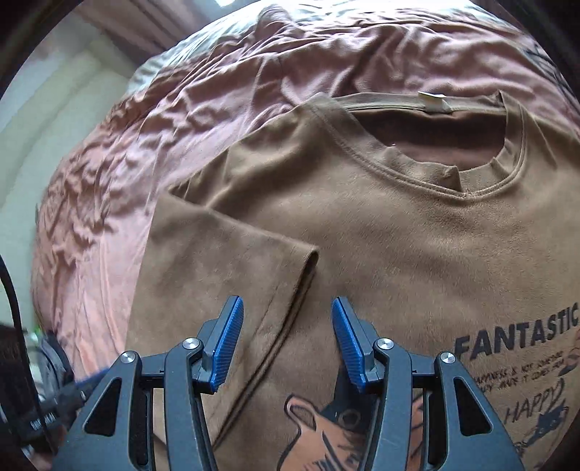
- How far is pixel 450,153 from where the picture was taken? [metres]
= 0.128
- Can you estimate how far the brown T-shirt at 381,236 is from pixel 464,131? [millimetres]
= 124
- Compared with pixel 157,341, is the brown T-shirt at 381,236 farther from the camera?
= no
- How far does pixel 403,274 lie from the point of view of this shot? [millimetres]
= 119
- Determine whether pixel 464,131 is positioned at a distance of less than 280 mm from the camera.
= yes
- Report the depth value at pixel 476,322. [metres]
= 0.091
